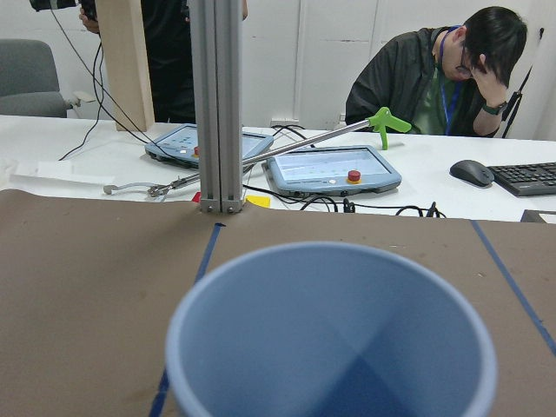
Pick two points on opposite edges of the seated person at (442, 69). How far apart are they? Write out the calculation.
True span ~ 46.6 cm
Endpoints: (366, 66), (511, 72)
Span in the image = sqrt((511 - 366)**2 + (72 - 66)**2) = 145 px
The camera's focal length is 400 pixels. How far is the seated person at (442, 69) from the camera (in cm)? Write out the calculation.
Depth = focal length * true span / span in the image = 400 * 46.6 / 145 = 128.6 cm
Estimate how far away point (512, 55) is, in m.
1.214
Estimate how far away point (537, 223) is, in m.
0.638
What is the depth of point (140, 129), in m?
1.220
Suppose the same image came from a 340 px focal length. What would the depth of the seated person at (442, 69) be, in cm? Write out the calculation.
Depth = focal length * true span / span in the image = 340 * 46.6 / 145 = 109.3 cm
